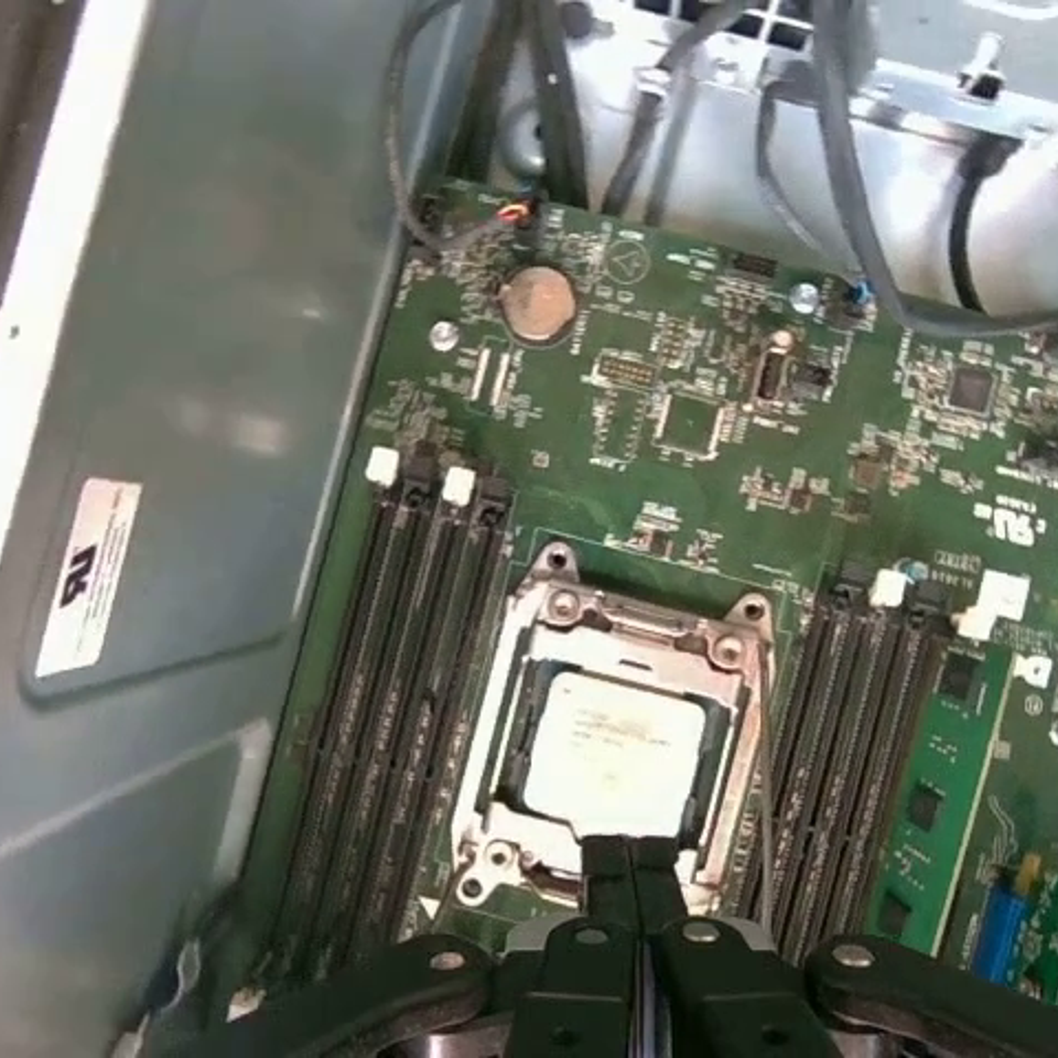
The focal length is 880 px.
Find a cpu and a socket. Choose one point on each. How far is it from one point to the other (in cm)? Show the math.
Cpu: at (611, 739), depth ≈ 23.3 cm
Socket: at (470, 880), depth ≈ 24.1 cm
Offset across the image ≈ 5.6 cm
Depth offset = 24.1 − 23.3 = 0.8 cm
Total distance = √(offset across the image² + depth offset²) = √(5.6² + 0.8²) = 5.7 cm
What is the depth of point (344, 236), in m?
0.203
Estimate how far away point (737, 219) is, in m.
0.258
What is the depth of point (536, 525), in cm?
24.3
